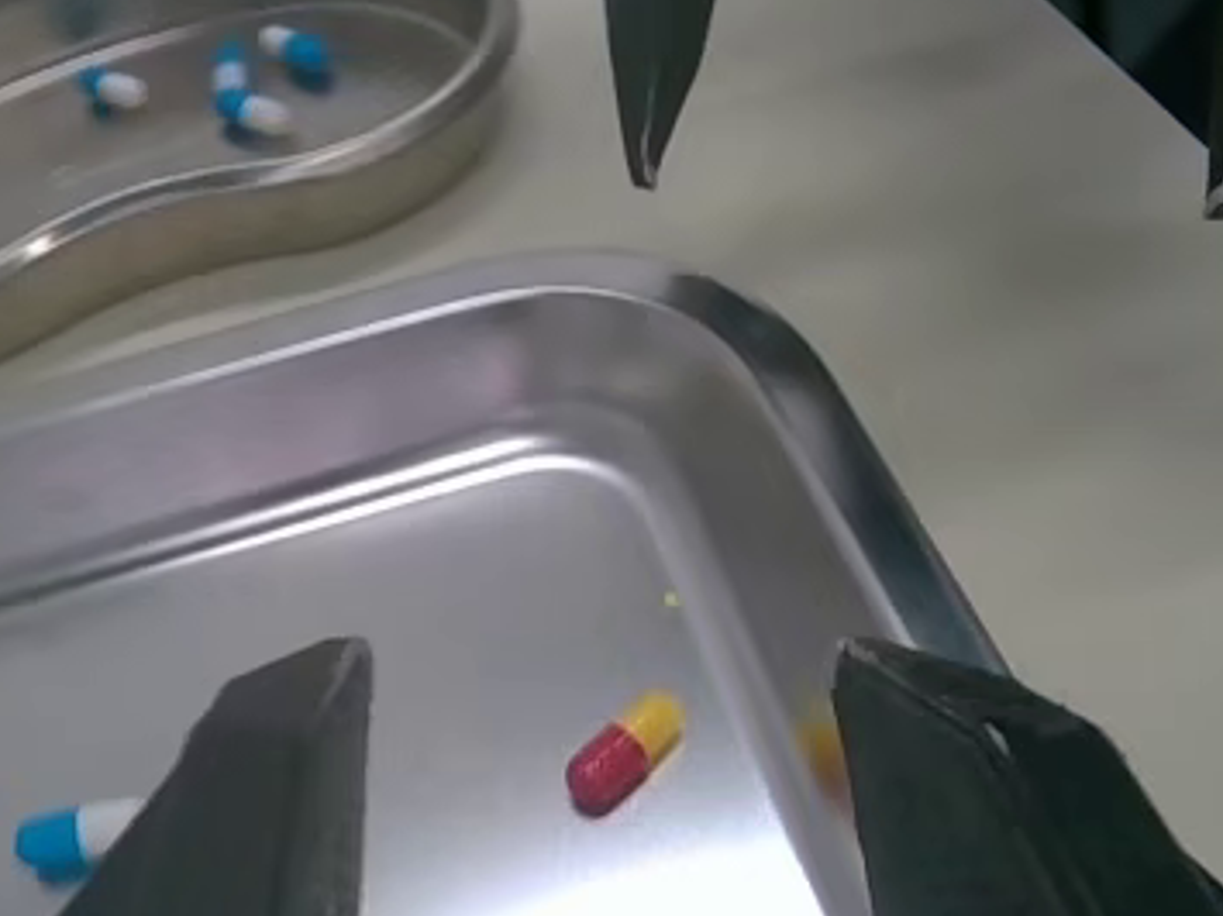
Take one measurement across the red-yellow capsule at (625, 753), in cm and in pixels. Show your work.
Actual size: about 2.0 cm
Endpoints: (573, 798), (681, 707)
Size in pixels = sqrt((681 - 573)^2 + (798 - 707)^2) = 141 px
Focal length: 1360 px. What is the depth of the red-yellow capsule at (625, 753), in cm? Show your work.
Depth = focal length * actual size / size in pixels = 1360 * 2.0 / 141 = 19.3 cm
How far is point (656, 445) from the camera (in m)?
0.215
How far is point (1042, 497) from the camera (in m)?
0.206
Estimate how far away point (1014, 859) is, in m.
0.070
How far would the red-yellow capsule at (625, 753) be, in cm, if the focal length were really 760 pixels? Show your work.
Depth = focal length * actual size / size in pixels = 760 * 2.0 / 141 = 10.8 cm
